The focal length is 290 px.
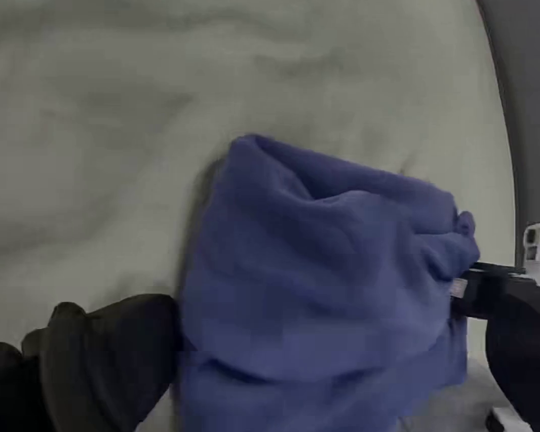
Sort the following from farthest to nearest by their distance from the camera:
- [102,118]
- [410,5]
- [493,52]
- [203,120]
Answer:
1. [493,52]
2. [410,5]
3. [203,120]
4. [102,118]

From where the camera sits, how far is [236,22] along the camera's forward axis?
0.433 feet

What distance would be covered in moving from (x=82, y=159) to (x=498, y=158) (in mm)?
812

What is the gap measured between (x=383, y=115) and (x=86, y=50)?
212mm

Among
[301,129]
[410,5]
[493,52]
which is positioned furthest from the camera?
[493,52]

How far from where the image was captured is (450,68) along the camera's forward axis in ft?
1.155

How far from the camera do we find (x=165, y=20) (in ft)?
0.359

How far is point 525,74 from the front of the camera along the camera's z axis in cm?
66.9

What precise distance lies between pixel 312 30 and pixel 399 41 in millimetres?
144

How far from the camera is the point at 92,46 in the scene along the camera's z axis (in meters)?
0.092

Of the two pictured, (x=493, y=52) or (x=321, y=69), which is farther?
(x=493, y=52)

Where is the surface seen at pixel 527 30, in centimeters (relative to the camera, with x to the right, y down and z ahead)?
(98.6, -69.1, 63.4)

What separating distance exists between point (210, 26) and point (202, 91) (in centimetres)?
3.8

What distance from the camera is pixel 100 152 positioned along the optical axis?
3.92 inches

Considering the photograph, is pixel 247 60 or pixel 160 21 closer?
pixel 160 21

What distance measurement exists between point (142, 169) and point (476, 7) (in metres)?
1.377

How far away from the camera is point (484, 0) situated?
766mm

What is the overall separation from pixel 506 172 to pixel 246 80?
858 mm

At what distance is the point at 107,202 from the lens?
102 mm

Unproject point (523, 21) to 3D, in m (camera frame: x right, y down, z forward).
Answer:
(0.989, -0.745, 0.640)

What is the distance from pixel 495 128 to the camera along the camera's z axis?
1.953ft

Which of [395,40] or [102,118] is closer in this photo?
[102,118]

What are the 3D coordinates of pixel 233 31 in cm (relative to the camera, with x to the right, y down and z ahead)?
(-2.4, -9.5, 13.1)
